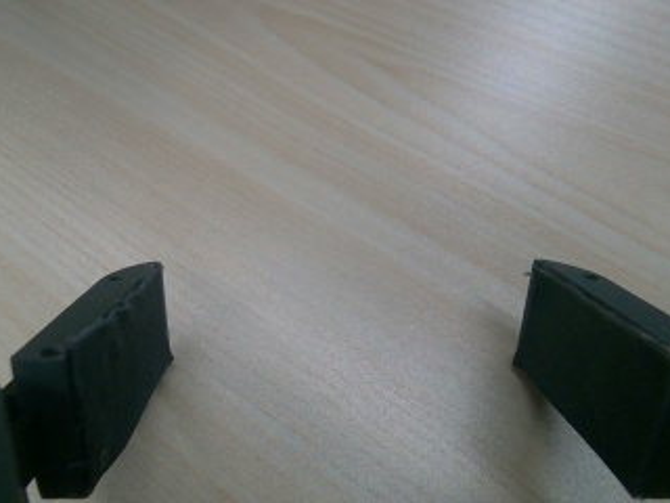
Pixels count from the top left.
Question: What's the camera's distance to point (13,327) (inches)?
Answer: approx. 4.3in

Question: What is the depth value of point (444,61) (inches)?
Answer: approx. 6.3in

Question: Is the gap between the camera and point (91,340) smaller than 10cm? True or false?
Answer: true

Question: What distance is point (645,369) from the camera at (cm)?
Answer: approx. 6.6cm

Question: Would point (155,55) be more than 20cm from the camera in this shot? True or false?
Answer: false

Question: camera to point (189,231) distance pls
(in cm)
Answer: approx. 12.4cm

